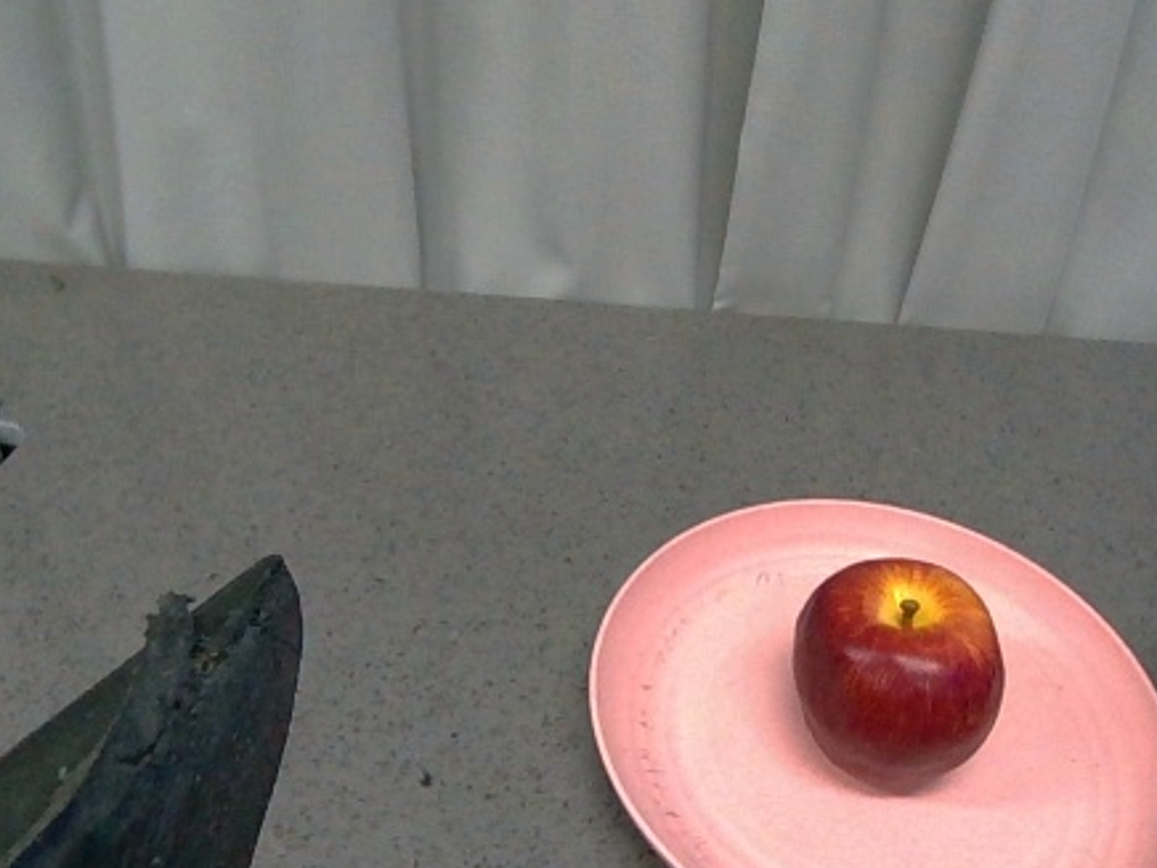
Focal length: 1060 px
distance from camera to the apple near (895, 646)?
37.2 cm from the camera.
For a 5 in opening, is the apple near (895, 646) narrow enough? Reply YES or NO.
YES
